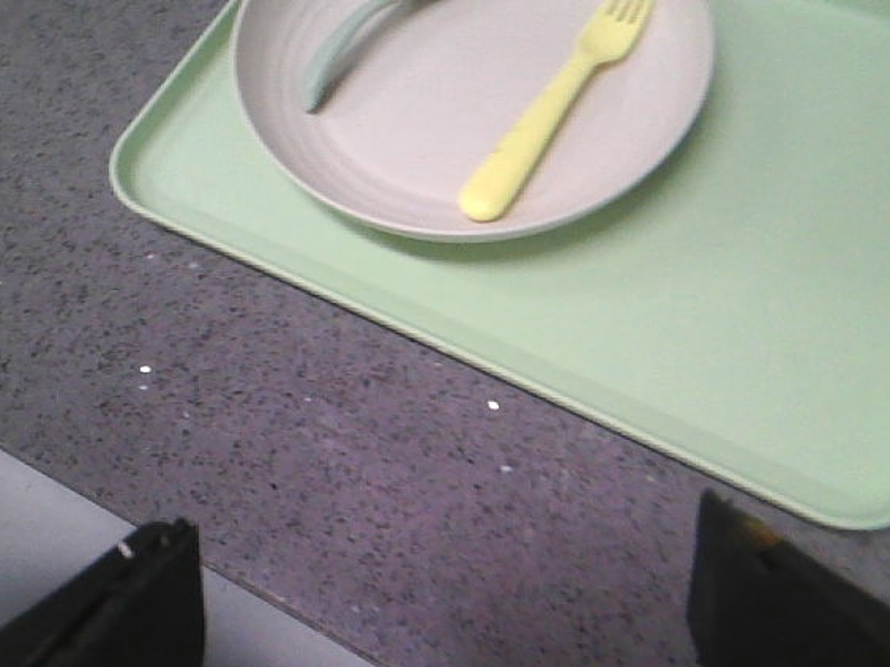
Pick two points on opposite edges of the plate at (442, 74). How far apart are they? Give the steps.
Real span ≈ 20.0 cm
Edges: (248, 120), (693, 120)
Span in pixels = 693 − 248 = 445 px
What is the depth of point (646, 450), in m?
0.313
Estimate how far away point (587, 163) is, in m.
0.370
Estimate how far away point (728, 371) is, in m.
0.322
